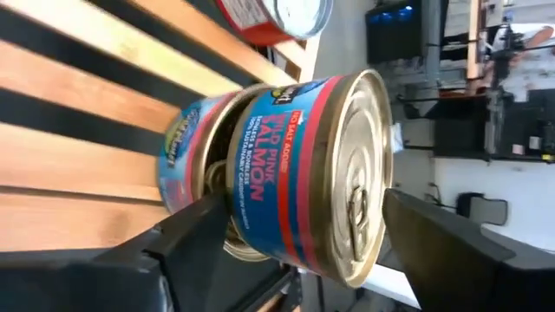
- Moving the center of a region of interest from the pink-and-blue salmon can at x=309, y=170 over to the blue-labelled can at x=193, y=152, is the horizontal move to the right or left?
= left
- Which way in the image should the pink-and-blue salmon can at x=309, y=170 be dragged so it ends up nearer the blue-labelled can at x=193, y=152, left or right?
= left
